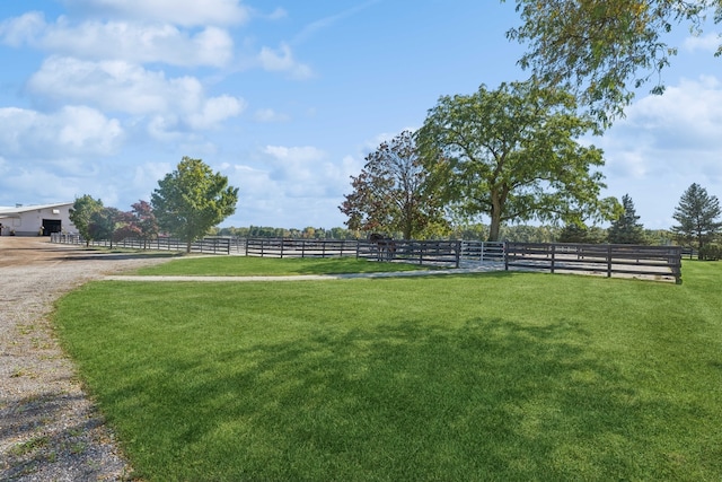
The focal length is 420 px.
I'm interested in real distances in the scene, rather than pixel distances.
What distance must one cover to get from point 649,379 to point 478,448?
308 centimetres

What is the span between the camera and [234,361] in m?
5.98

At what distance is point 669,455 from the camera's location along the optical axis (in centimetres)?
372

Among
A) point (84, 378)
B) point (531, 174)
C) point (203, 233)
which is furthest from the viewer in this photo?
point (203, 233)

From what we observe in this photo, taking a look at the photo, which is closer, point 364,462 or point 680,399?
point 364,462

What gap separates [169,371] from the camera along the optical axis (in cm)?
568

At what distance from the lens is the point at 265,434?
13.3 feet

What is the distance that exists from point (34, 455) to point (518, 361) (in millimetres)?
5652

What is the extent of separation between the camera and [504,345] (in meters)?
6.65

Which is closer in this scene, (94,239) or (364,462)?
(364,462)

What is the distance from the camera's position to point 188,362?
600 centimetres

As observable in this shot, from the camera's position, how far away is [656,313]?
9.29 metres

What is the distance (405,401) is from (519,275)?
43.5 feet

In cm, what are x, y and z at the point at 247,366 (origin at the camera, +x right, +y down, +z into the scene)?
(-158, 174, 577)

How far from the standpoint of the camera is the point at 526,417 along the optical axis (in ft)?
14.4

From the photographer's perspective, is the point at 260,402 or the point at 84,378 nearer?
the point at 260,402

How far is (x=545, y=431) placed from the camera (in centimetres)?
410

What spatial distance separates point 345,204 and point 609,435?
3587 cm

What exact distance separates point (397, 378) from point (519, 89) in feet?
98.1

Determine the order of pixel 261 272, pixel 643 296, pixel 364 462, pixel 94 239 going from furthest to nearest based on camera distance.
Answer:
pixel 94 239
pixel 261 272
pixel 643 296
pixel 364 462

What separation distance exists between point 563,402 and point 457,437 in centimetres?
159

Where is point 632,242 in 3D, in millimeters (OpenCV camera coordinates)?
(40773, 170, 62438)

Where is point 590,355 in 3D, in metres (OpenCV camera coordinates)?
(3.48, 1.73, 6.30)
